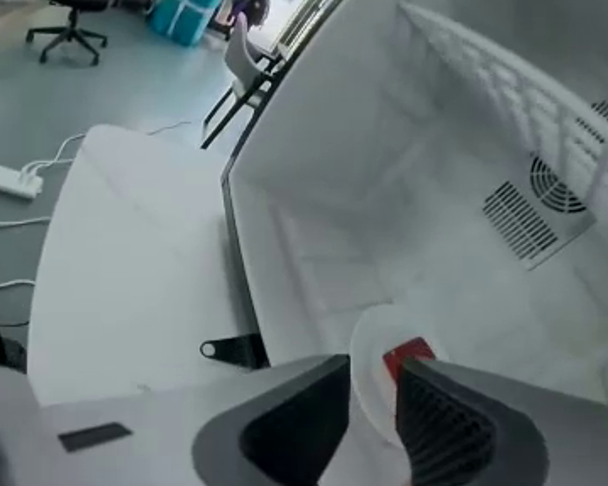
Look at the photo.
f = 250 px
1. What's the z-distance of the spot at pixel (151, 268) from the camera?
24.5 centimetres
2. distance from the plate located at (370, 378) to the spot at pixel (258, 236)?
17.4 centimetres
3. How far away does the plate located at (370, 378) sit from the point where this was shot?
21.4 centimetres
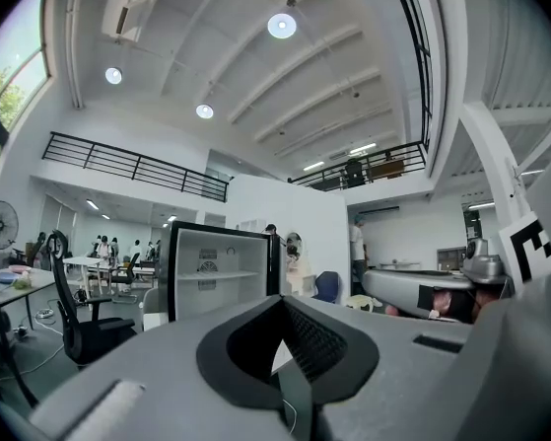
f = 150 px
4. What's the z-distance of the spot at pixel (329, 202) from the camera?
245.5 centimetres
5. distance from the spot at pixel (321, 153) to the spot at pixel (251, 143)?
321.1 centimetres
6. How far away does the spot at pixel (251, 143) sit from the point where this was shot?
582.5 centimetres
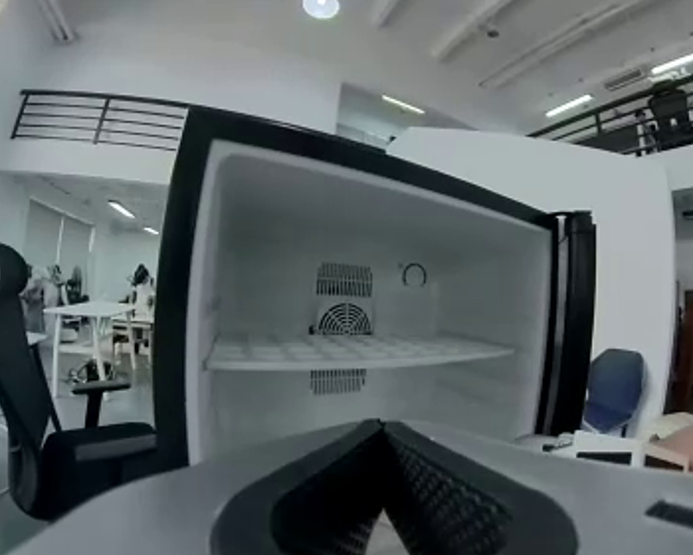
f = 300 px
7. What's the z-distance of the fridge located at (250, 294) from the camera?
39.3 centimetres
8. distance from the fridge located at (250, 294) to the spot at pixel (428, 270)?
29.0 centimetres
9. How far away does the spot at pixel (428, 270) sit from the point where this was shot?
49.9 centimetres
